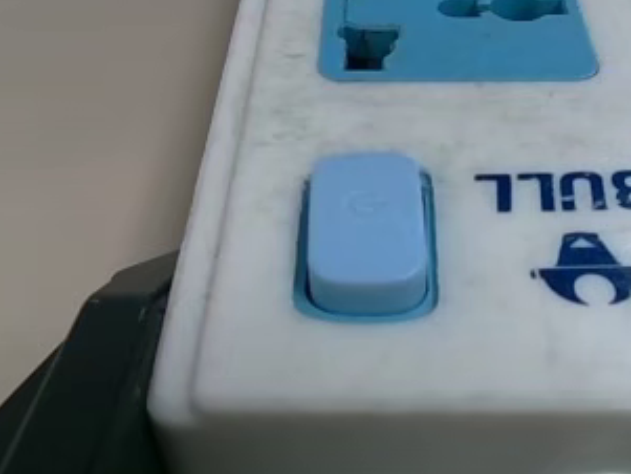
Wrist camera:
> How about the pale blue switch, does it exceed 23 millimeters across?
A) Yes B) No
B) No
